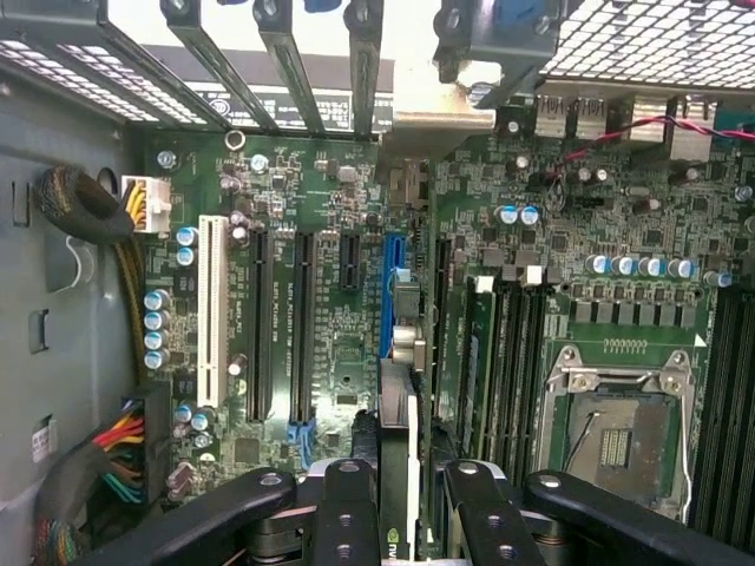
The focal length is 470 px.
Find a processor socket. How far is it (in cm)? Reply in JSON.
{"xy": [614, 436], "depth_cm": 23.0}
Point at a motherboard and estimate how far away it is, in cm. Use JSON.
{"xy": [319, 189], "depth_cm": 21.4}
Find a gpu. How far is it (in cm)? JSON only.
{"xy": [399, 389], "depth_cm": 14.3}
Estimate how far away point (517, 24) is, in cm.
10.2
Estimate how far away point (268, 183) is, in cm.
21.2
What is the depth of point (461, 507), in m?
0.09
